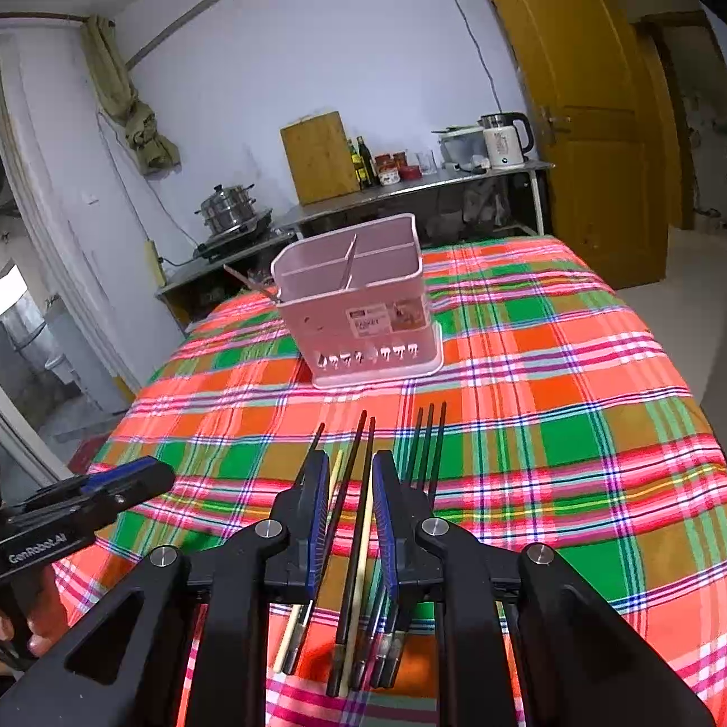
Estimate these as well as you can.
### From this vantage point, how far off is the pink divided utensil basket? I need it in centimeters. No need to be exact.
~32 cm

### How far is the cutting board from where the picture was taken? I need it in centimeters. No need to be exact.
~142 cm

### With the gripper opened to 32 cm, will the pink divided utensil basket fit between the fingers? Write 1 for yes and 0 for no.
1

